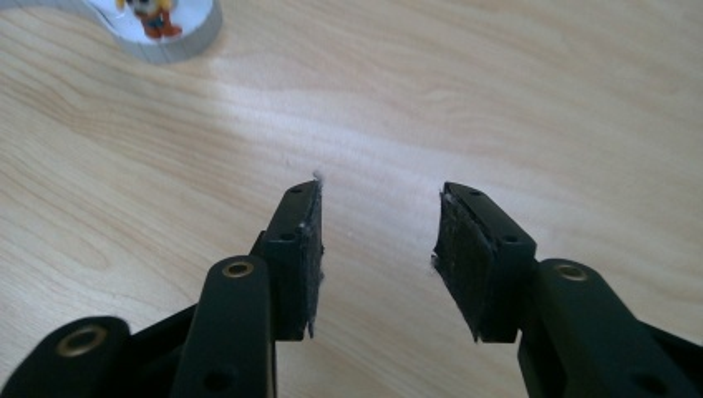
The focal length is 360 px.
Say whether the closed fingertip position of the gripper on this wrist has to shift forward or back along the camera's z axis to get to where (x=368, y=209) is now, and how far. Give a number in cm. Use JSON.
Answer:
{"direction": "forward", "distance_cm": 6.7}

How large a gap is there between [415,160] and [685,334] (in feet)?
0.532

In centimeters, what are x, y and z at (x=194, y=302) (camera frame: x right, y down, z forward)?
(-6.9, 4.6, 15.9)

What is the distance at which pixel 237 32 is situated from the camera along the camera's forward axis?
19.9 cm

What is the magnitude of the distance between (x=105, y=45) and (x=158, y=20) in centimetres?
3.7

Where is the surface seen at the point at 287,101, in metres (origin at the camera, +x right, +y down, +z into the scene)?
(-0.033, -0.051, 0.190)

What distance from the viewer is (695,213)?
0.660ft

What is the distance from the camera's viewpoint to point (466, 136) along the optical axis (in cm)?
19.6

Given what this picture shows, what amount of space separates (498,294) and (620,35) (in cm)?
24.7

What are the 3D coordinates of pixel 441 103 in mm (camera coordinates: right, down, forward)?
(51, -53, 200)

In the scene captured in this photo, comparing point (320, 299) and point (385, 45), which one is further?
point (385, 45)

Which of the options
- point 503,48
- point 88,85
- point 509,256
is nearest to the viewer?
point 509,256

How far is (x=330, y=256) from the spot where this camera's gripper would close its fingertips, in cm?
6.5

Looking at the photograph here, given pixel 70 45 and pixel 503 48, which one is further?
pixel 503 48

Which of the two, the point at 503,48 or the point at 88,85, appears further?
the point at 503,48

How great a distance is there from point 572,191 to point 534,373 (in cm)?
15.9

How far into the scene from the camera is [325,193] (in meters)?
0.179

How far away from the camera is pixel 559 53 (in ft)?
0.721

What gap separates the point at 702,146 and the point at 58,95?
0.357m

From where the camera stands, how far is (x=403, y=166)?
187mm

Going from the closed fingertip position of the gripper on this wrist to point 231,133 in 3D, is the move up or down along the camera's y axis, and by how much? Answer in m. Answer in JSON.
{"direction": "up", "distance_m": 0.040}

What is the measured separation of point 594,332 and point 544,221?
0.491 ft

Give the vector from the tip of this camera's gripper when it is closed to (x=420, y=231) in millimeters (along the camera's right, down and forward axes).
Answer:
(26, 10, 67)

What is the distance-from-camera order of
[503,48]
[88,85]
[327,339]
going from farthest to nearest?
[503,48] → [88,85] → [327,339]

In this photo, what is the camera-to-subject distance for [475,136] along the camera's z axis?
19.7 cm

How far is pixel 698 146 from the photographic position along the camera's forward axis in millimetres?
213

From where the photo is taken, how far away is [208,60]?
19.2 cm
